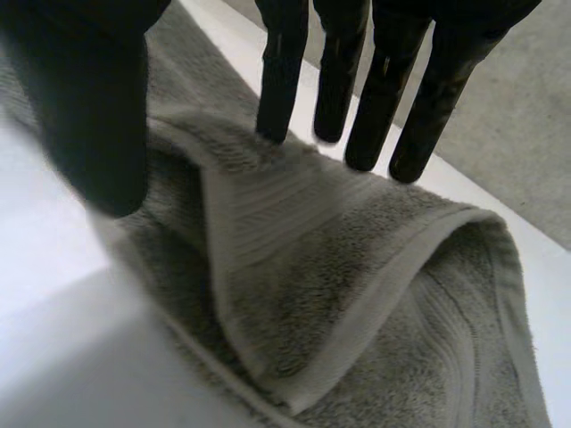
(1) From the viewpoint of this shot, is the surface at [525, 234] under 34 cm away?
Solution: no
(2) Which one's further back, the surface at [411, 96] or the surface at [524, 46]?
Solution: surface at [411, 96]
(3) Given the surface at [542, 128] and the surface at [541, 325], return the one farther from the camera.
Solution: surface at [542, 128]
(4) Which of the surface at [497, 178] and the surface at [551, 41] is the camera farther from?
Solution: surface at [497, 178]
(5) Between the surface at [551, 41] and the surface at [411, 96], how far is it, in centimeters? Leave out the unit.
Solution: 19.9
